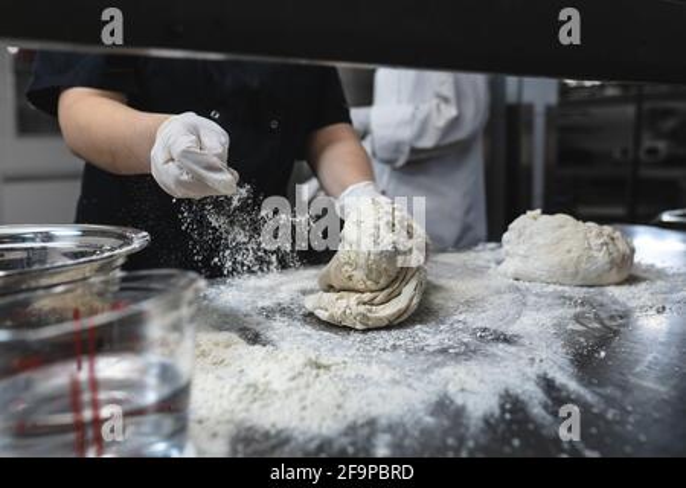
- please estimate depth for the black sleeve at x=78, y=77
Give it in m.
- 1.35 meters
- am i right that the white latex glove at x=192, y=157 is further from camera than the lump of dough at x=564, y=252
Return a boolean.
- false
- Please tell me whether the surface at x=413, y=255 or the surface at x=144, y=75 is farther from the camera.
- the surface at x=144, y=75
